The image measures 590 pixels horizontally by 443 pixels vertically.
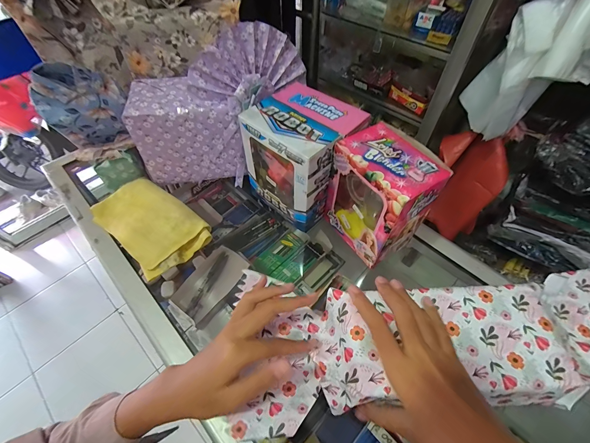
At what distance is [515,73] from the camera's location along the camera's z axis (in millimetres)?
660

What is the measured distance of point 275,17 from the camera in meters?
0.74

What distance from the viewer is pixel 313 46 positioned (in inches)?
35.83

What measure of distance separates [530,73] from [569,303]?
60.3 centimetres

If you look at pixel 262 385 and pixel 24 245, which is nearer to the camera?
pixel 262 385

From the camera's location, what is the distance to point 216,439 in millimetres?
270

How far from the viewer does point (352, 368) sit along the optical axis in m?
0.25

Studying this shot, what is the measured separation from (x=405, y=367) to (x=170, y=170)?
16.20 inches

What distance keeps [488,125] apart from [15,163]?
2.23m

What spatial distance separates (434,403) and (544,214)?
99.1cm

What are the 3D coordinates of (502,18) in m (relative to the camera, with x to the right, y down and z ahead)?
(0.513, -0.500, 0.681)

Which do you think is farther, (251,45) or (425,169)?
(251,45)

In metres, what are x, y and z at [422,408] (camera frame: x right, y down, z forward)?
(0.095, 0.140, 0.206)

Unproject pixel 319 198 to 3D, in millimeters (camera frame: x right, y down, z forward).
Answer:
(34, -32, 381)

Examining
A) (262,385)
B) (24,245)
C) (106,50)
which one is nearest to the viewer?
(262,385)

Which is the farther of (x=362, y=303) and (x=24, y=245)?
(x=24, y=245)

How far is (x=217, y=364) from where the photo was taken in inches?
9.10

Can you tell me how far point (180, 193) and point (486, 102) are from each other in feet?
2.91

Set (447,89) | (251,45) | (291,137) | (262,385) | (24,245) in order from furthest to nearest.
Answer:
(24,245) > (447,89) > (251,45) > (291,137) > (262,385)

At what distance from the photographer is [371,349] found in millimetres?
250

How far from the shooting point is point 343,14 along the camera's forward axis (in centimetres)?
103.0

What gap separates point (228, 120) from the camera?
0.39 m

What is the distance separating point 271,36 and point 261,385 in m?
0.41
